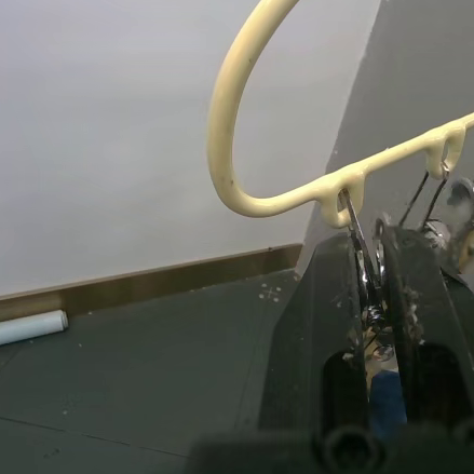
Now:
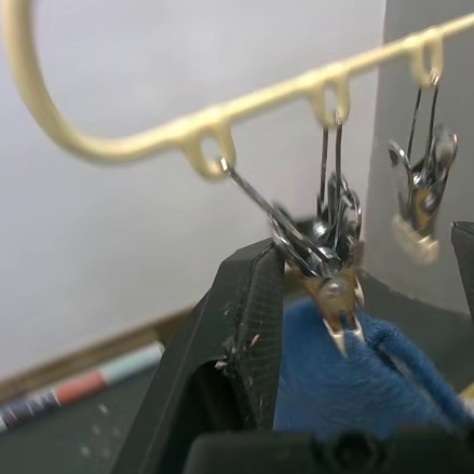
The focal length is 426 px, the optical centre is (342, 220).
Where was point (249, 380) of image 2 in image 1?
on the gripper
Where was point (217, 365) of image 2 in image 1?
on the gripper
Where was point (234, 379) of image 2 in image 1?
on the gripper
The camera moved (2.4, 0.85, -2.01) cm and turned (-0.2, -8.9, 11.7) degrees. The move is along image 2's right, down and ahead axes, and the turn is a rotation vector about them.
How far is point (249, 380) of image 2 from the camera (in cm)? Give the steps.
Same point in image 1: it moves with the camera, so can't triangulate
Depth: about 6.8 cm
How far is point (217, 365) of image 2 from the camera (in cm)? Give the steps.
Same point in image 1: it moves with the camera, so can't triangulate
Depth: about 6.4 cm
